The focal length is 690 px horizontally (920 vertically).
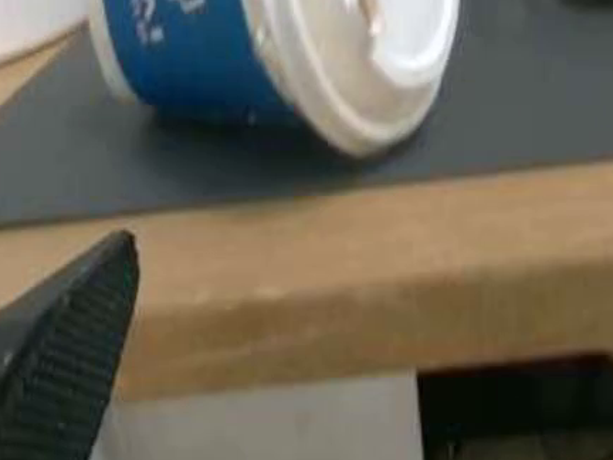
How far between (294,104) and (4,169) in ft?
0.443

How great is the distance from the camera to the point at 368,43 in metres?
0.188

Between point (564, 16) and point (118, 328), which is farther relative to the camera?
point (564, 16)

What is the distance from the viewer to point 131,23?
0.792 feet

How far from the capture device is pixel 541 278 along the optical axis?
16.7cm

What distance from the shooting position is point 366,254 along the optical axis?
0.604 feet

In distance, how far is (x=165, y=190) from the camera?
0.232 meters

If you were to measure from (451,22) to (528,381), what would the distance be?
1066 mm

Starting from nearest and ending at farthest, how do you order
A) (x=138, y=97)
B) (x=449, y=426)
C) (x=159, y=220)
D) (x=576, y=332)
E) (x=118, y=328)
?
(x=118, y=328) → (x=576, y=332) → (x=159, y=220) → (x=138, y=97) → (x=449, y=426)

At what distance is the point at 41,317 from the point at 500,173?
5.67 inches

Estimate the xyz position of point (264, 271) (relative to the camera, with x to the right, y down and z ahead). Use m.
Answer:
(-0.011, 0.008, 0.187)

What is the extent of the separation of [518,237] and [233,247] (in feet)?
0.259

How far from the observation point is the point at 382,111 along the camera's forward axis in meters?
0.203

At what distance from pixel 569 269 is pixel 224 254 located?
0.093m

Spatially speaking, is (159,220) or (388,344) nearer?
(388,344)

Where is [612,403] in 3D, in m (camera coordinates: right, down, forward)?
(0.510, 0.217, 1.128)

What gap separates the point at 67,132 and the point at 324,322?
15.7cm

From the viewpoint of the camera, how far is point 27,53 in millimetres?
392

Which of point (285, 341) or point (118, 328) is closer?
point (118, 328)

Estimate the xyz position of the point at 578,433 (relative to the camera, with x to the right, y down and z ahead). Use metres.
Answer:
(0.466, 0.261, 1.166)

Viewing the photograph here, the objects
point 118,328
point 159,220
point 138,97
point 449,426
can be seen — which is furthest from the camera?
point 449,426

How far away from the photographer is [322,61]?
0.187 m

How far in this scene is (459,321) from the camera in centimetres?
17.4
